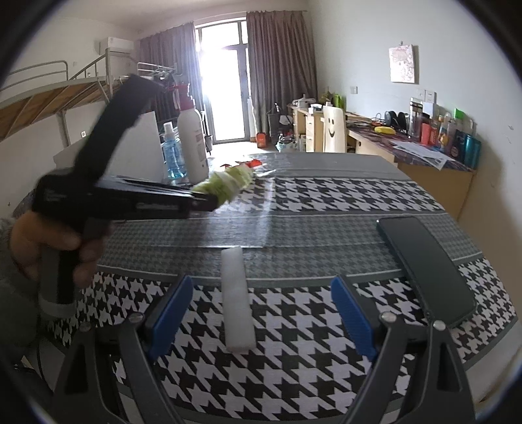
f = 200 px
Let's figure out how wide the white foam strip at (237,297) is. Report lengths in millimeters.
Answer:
23 millimeters
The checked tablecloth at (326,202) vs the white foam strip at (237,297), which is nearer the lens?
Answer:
the white foam strip
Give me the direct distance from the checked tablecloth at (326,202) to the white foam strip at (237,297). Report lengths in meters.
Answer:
0.195 meters
